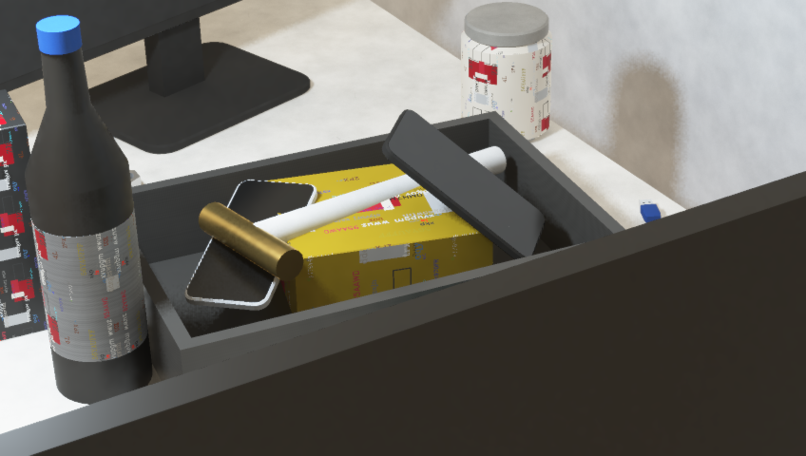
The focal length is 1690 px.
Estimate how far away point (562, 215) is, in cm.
145.1
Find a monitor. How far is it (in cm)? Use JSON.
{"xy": [172, 78], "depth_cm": 175.9}
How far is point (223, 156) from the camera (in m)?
1.663
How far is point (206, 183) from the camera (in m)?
1.468
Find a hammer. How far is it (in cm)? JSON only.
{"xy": [297, 222], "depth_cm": 137.6}
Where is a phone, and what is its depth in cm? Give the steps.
Location: (464, 185)
Edge pixels: (392, 128), (537, 244)
Apparent size = √((537 − 392)² + (244 − 128)²) = 186 px
Real size ≈ 15.3 cm
Depth = focal length × real size ÷ apparent size = 1690 × 15.3 ÷ 186 = 139.0 cm
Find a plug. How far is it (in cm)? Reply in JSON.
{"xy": [649, 210], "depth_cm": 153.4}
